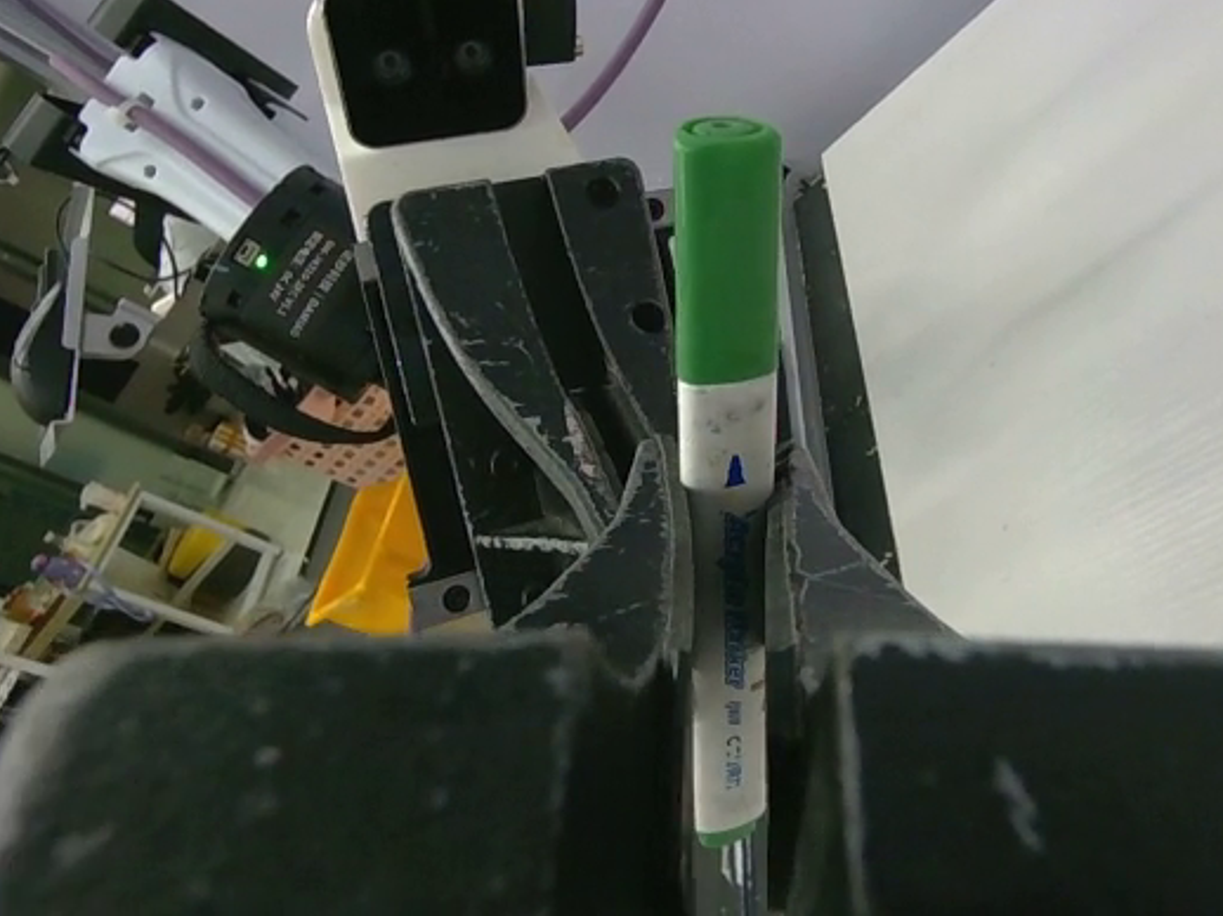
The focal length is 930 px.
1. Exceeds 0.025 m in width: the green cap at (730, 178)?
No
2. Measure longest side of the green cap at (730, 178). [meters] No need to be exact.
0.03
